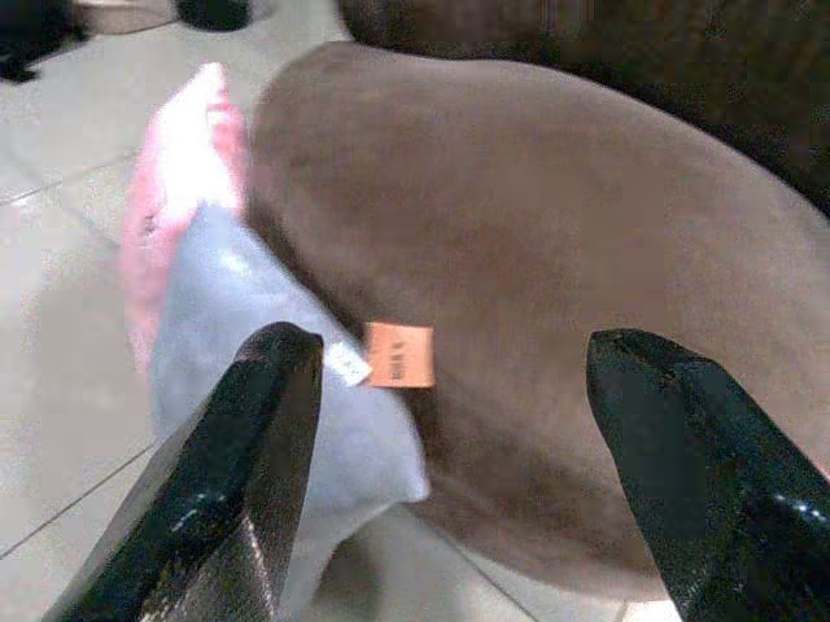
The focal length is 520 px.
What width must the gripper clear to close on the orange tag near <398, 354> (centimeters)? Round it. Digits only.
4

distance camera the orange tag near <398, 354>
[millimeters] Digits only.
344

